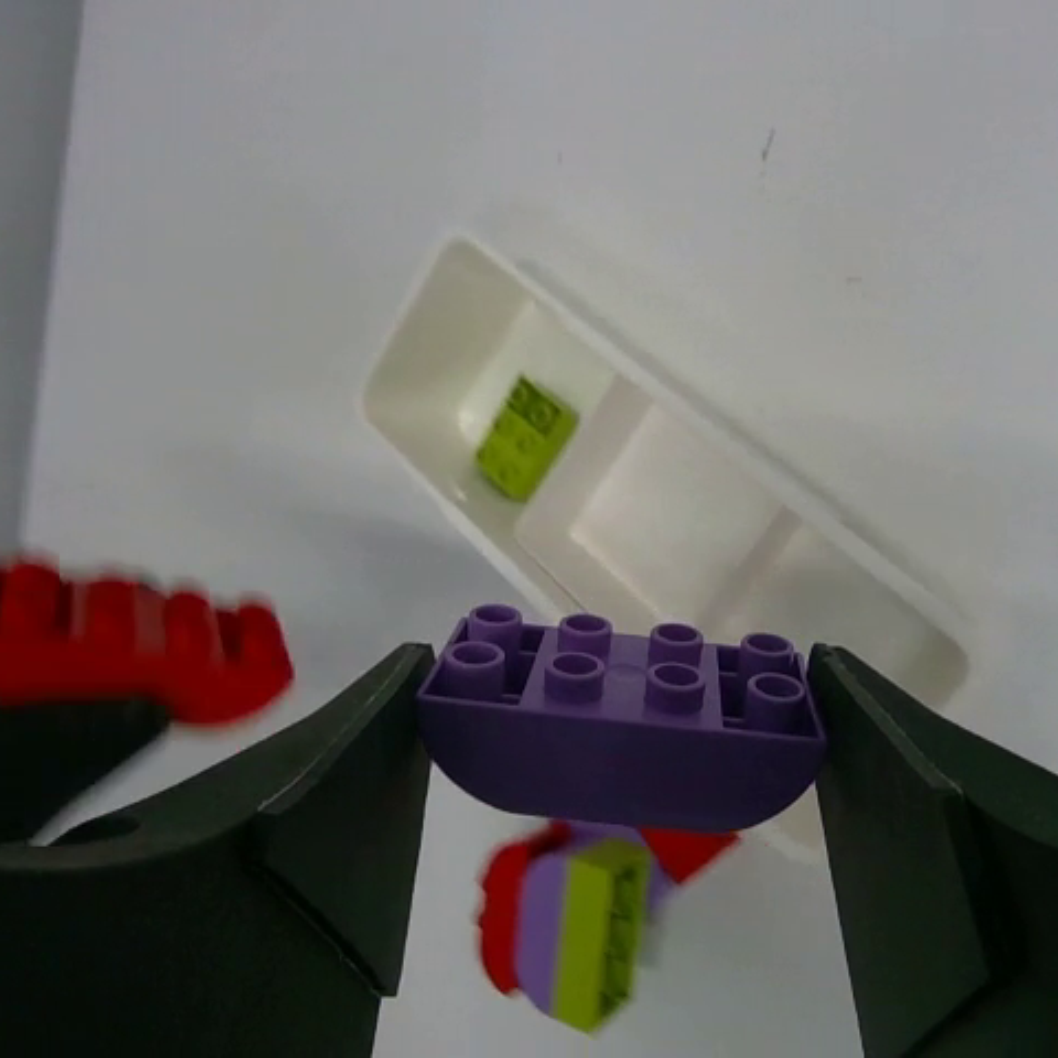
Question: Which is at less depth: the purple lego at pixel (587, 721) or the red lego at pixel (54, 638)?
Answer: The purple lego.

